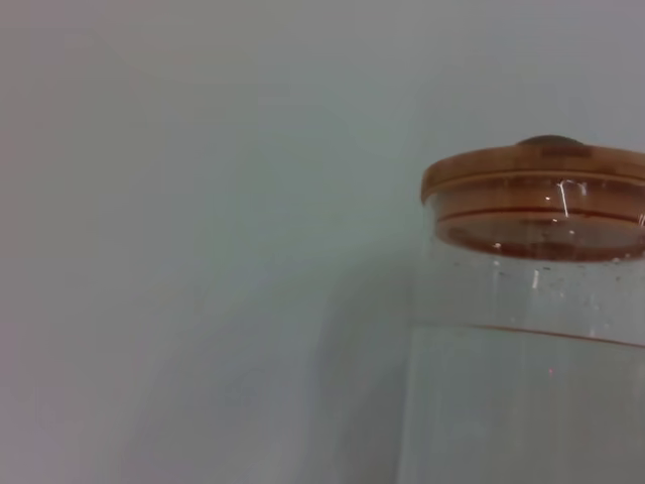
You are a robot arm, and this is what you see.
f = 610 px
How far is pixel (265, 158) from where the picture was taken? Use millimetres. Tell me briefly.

Looks like 454 millimetres.

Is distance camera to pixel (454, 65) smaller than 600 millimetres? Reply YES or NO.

YES

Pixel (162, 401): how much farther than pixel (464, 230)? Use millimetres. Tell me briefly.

76 millimetres.

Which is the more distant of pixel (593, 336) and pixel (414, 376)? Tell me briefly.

Pixel (414, 376) sits farther back.

